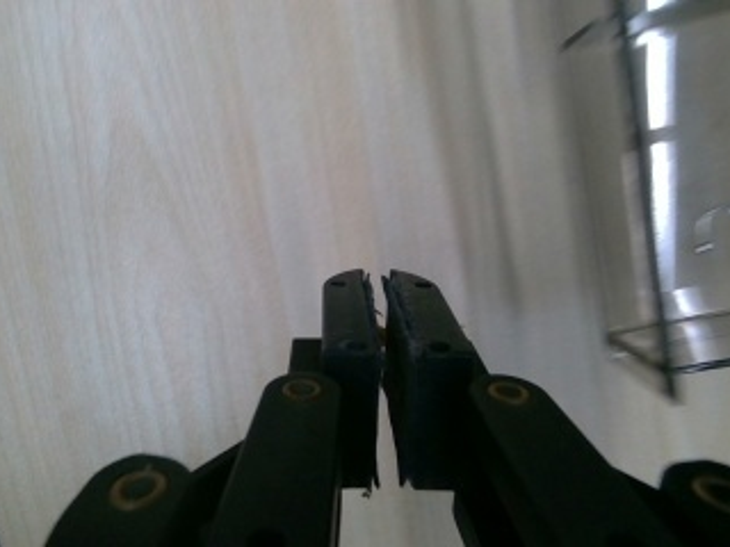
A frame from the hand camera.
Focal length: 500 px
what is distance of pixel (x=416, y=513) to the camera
approx. 6.6 inches
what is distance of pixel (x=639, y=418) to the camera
approx. 6.7 inches
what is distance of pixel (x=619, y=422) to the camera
approx. 6.7 inches
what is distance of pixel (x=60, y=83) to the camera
approx. 5.3 inches
